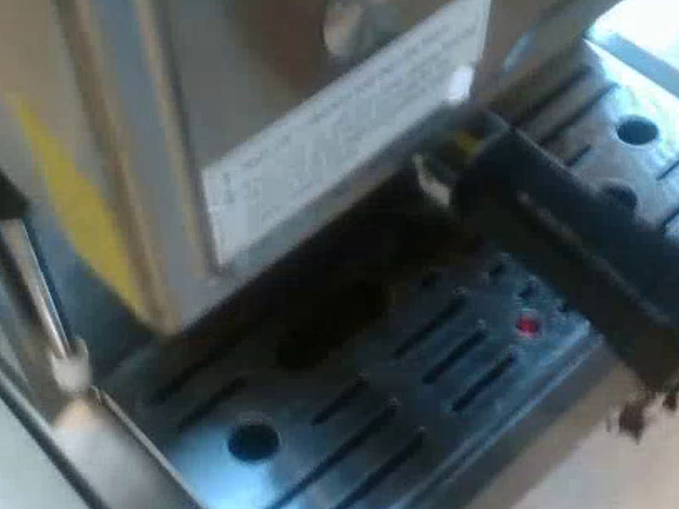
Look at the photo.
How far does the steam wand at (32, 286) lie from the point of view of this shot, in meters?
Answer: approximately 0.313m
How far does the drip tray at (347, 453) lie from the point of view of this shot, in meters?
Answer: approximately 0.360m
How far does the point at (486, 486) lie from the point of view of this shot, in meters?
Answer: approximately 0.359m
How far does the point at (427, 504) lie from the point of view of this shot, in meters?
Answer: approximately 0.351m
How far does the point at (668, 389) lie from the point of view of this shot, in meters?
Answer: approximately 0.235m
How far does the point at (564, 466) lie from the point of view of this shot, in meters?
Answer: approximately 0.418m
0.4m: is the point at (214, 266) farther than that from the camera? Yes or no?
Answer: no
